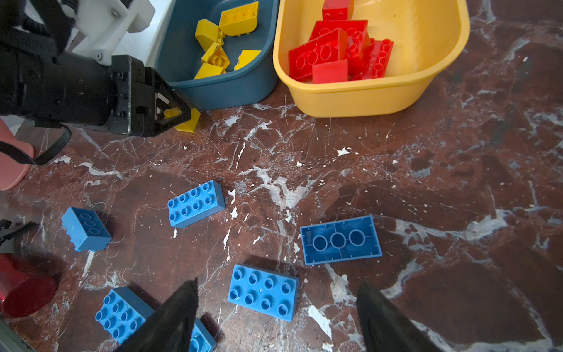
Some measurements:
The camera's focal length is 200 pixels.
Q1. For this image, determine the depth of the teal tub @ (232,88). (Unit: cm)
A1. 23.3 cm

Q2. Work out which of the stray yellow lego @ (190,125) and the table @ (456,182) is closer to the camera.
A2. The table

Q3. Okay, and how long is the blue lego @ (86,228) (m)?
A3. 0.070 m

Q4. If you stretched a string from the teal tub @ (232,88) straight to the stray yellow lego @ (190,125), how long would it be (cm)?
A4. 9.4 cm

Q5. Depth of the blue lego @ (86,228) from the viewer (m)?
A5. 0.265 m

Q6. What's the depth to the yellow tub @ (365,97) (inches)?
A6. 7.3 in

